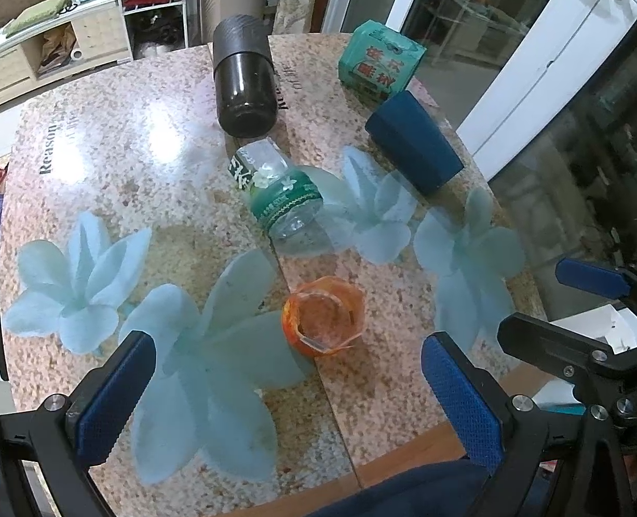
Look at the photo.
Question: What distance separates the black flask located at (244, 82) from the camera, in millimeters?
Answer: Looking through the camera, the black flask located at (244, 82) is about 299 mm away.

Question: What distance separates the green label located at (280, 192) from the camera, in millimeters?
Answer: Looking through the camera, the green label located at (280, 192) is about 264 mm away.

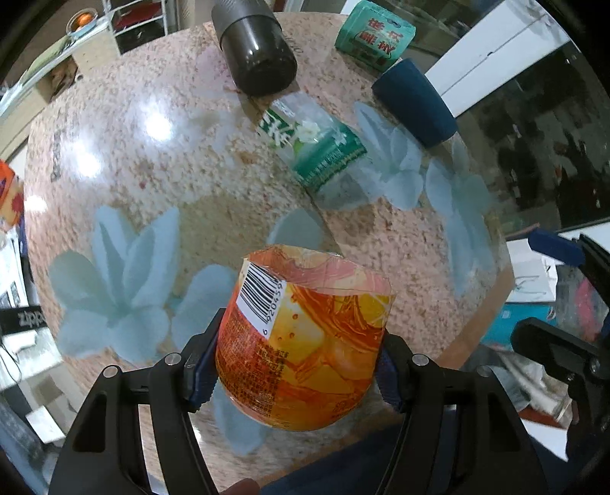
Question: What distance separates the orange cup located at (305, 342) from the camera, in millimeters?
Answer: Looking through the camera, the orange cup located at (305, 342) is about 60 mm away.

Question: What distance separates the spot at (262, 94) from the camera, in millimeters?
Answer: Looking through the camera, the spot at (262, 94) is about 204 mm away.

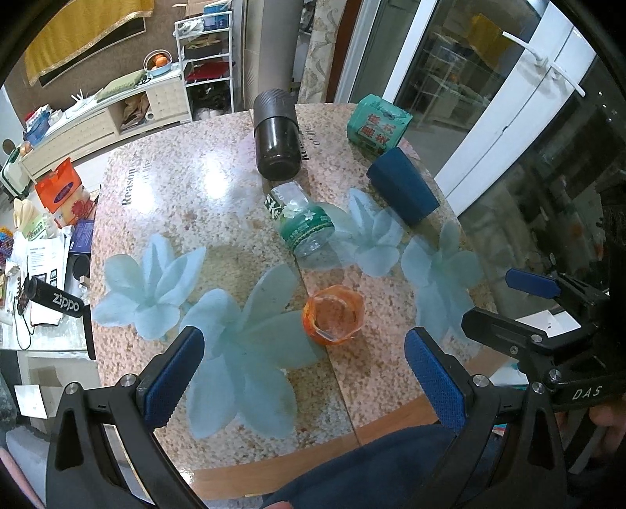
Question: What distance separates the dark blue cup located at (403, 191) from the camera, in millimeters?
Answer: Looking through the camera, the dark blue cup located at (403, 191) is about 336 mm away.

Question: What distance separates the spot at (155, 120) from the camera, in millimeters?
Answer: Looking through the camera, the spot at (155, 120) is about 1283 mm away.

